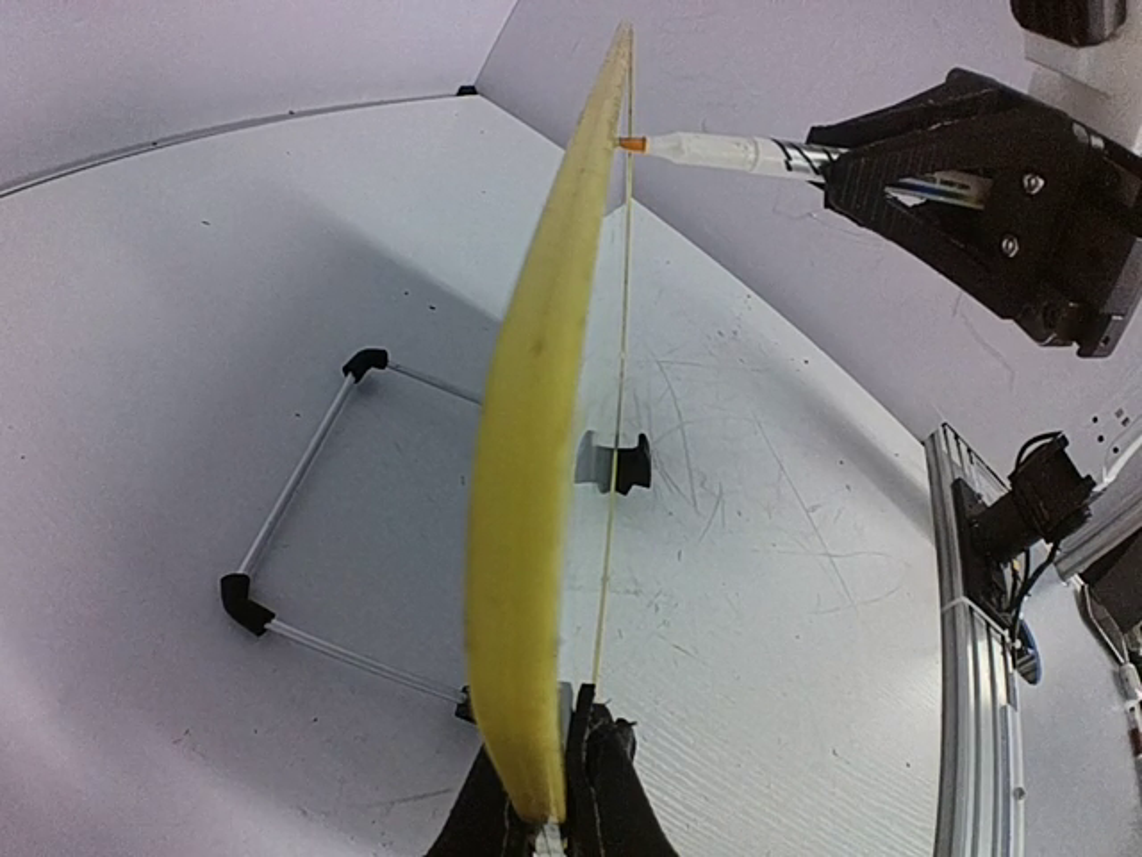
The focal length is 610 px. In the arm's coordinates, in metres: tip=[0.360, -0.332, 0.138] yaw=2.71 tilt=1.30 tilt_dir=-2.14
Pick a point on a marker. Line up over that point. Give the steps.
Marker: at (759, 156)
Spot straight below the gripper: (383, 818)
Error right in the image ≈ 0.023 m
Error up in the image ≈ 0.120 m
Image right, in the arm's axes = (cos(yaw), sin(yaw)) = (cos(2.71), sin(2.71)) = (-0.908, 0.418)
Image up, in the arm's axes = (-sin(yaw), cos(yaw)) = (-0.418, -0.908)
Move = error right × image right + error up × image up = 0.023 × (-0.908, 0.418) + 0.120 × (-0.418, -0.908) = (-0.071, -0.099) m
Target = tip + move = (0.360, -0.332) + (-0.071, -0.099) = (0.289, -0.431) m
Distance to move = √((-0.071)² + (-0.099)²) = 0.122 m
Lined up before moving (within 0.02 m)? 0.122 ≥ 0.02, so no
